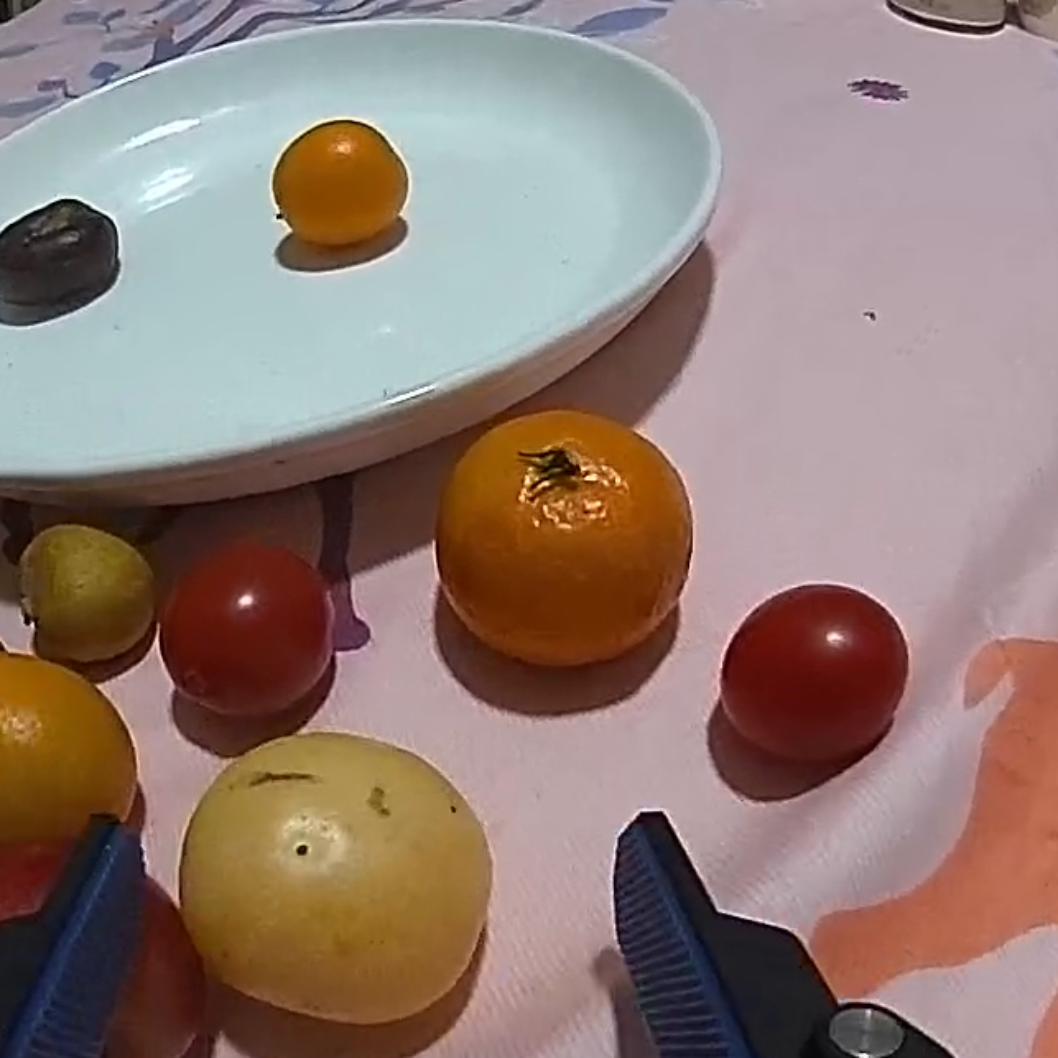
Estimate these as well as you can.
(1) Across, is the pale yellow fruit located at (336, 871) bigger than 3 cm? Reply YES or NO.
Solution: YES
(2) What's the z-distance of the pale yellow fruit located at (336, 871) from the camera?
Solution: Roughly 12.5 cm from the viewpoint.
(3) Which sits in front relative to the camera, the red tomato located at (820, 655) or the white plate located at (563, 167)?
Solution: The red tomato is nearer the lens.
